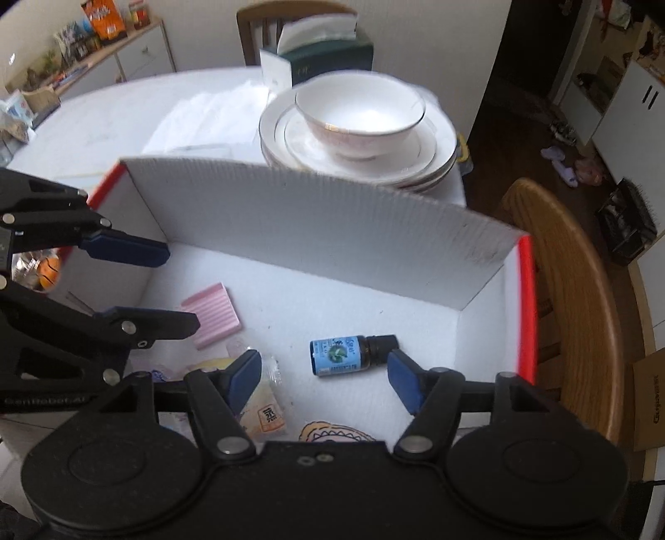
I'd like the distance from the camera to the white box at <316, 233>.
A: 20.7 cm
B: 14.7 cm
A
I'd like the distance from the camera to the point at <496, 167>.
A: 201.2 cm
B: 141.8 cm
B
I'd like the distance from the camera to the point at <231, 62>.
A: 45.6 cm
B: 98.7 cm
B
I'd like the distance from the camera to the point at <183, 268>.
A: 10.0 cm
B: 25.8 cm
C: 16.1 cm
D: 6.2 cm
B
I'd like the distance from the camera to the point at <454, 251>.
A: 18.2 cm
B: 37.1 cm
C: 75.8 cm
A
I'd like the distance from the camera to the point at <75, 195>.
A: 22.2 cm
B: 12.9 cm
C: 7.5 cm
B
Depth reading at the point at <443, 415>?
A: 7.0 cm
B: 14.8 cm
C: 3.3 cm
A
